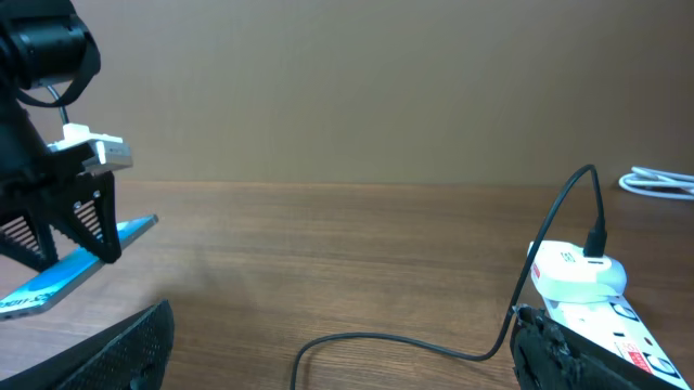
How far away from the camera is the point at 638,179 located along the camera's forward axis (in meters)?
0.545

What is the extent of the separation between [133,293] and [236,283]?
0.120m

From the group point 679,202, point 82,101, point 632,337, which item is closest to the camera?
point 632,337

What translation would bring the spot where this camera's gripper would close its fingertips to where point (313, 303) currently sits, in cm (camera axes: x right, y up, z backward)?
(-3.1, -8.1, -27.5)

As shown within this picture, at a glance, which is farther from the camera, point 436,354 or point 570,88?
point 570,88

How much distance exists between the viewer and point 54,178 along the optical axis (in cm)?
26.5

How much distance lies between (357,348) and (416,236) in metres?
0.198

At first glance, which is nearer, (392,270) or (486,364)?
(486,364)

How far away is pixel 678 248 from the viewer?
415 millimetres

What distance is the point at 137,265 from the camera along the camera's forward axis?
0.455 m

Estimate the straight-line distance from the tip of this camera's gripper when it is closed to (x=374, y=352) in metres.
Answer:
0.240

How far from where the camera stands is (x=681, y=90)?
496 mm

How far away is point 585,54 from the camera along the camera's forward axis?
0.496 m

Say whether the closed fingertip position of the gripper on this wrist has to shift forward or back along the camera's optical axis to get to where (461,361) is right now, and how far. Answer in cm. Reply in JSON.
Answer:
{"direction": "forward", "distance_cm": 19.9}

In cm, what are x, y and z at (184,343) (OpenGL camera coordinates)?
(-15.0, -14.2, -33.1)

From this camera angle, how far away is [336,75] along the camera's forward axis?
0.569m

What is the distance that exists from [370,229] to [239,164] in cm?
31.5

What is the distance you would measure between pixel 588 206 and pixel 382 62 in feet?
1.240

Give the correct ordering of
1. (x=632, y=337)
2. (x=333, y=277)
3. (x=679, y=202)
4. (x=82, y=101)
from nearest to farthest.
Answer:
(x=632, y=337) < (x=333, y=277) < (x=679, y=202) < (x=82, y=101)

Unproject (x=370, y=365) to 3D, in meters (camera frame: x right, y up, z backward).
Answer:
(0.023, -0.145, -0.296)

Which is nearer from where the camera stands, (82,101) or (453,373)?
(453,373)

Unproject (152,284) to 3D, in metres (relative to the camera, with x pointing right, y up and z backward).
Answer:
(-0.229, -0.108, -0.417)

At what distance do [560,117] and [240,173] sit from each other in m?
0.562

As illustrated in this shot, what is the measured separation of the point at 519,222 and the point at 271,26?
477 millimetres

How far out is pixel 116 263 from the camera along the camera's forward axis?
46.1 cm

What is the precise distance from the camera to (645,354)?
263 millimetres

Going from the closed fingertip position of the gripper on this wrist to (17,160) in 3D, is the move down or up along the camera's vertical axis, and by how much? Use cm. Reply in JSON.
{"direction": "up", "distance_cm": 6.0}
